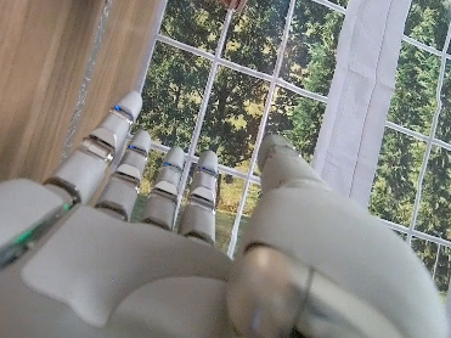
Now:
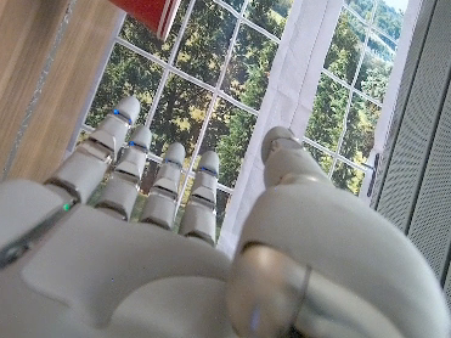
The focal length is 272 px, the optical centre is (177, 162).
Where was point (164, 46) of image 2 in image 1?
[210, 37]
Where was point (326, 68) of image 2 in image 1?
[407, 35]
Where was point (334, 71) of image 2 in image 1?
[419, 36]
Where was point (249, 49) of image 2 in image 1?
[309, 25]
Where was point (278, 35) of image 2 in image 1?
[344, 4]
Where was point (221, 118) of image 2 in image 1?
[283, 110]
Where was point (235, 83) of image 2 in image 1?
[295, 67]
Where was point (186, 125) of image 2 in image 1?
[242, 123]
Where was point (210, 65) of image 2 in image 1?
[265, 50]
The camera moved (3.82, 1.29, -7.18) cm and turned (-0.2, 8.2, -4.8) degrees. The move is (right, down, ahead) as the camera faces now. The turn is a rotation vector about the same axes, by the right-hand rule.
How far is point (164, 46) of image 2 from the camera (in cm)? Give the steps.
In image 1: (210, 37)
Lens distortion: small, but non-square pixels can throw off triangulation
Estimated depth ≈ 64.8 cm
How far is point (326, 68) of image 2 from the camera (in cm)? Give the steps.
In image 1: (407, 35)
Lens distortion: small, but non-square pixels can throw off triangulation
Estimated depth ≈ 77.7 cm
